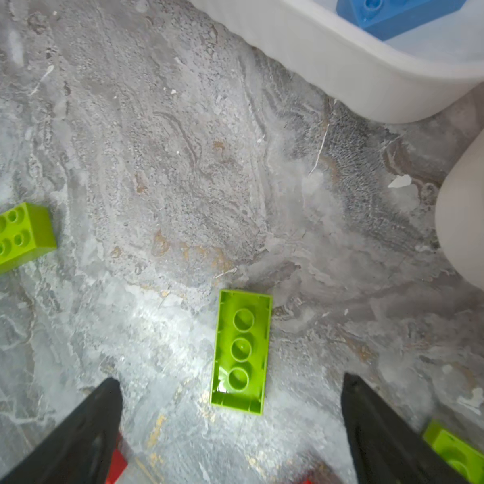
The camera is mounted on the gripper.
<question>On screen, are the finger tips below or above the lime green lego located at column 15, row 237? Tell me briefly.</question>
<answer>The finger tips appear below the lime green lego located at column 15, row 237 in the image.</answer>
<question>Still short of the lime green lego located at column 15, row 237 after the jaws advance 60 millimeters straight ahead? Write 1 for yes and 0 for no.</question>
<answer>1</answer>
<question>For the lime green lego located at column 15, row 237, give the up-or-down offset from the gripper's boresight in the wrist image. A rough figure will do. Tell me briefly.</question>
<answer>About 6 millimeters up.</answer>
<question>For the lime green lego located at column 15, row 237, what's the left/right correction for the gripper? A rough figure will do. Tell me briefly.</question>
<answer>From here, 150 millimeters to the left.</answer>
